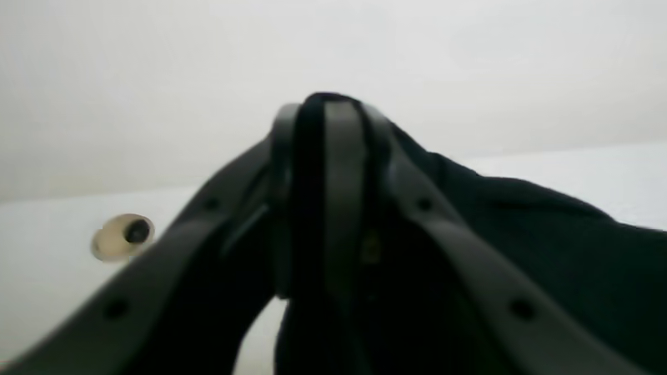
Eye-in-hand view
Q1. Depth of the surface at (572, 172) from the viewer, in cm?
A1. approximately 53.0 cm

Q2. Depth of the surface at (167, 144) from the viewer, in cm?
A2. approximately 54.4 cm

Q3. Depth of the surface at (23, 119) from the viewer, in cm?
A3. approximately 51.6 cm

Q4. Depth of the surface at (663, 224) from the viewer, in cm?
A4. approximately 46.1 cm

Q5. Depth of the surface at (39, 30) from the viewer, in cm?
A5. approximately 45.6 cm

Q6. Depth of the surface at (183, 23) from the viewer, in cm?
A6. approximately 46.3 cm

